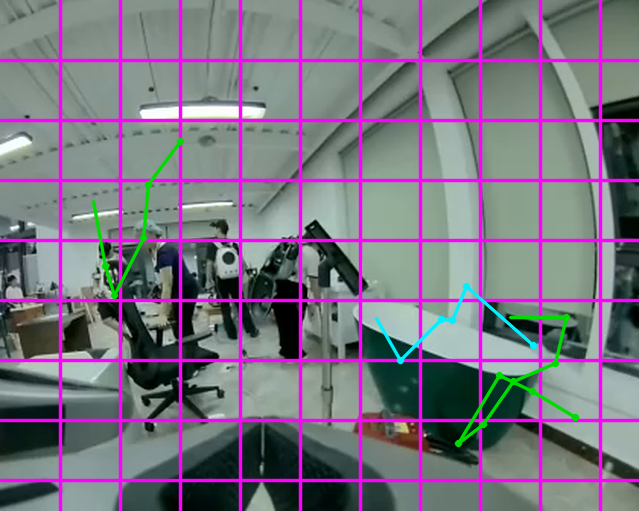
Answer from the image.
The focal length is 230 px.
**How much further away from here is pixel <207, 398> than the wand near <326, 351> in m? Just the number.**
0.74

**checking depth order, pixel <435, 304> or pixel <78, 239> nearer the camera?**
pixel <435, 304>

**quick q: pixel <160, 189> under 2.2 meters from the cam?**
no

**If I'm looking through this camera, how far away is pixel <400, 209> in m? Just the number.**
2.42

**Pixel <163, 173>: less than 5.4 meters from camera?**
yes

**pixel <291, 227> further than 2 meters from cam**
yes

